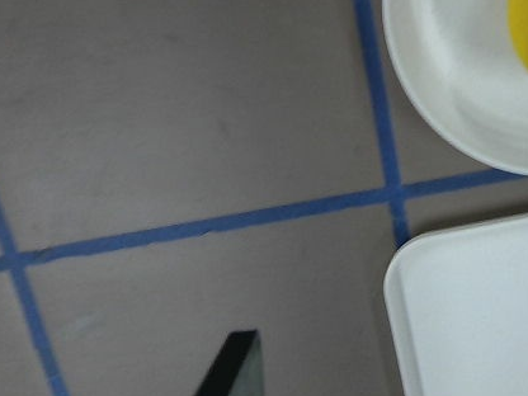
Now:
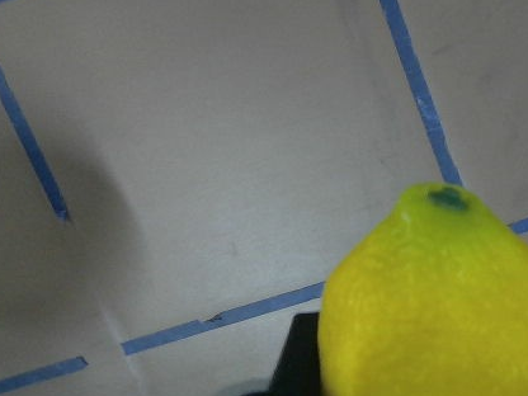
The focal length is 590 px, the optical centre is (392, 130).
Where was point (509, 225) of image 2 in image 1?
[50, 248]
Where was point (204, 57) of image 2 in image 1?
out of view
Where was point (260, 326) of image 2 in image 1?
out of view
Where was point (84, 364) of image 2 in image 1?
out of view
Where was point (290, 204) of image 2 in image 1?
out of view
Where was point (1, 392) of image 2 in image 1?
out of view
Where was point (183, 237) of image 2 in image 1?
out of view
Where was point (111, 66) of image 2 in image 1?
out of view
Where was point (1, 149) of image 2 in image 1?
out of view
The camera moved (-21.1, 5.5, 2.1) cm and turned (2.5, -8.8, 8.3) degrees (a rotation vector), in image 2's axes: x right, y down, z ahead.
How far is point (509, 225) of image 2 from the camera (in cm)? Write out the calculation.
Same point in image 1: (50, 248)
Lens distortion: small
Corrected for the turn = (50, 248) rotated by (-2.5, 8.8, -8.3) degrees = (179, 305)
Shift in x = 179 - 509 = -330 px
Pixels from centre = 179 - 392 = -213 px
Depth = (focal length × move right - pixels from centre × move ahead) / shift = (590 × (-21.1) - (-213) × 2.1) / (-330) = (-12449 - (-447.3)) / (-330) = -12001.7 / (-330) = 36.4 cm
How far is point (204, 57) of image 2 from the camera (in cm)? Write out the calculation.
Same point in image 1: out of view, so can't triangulate
Depth by eye ≈ 34.8 cm
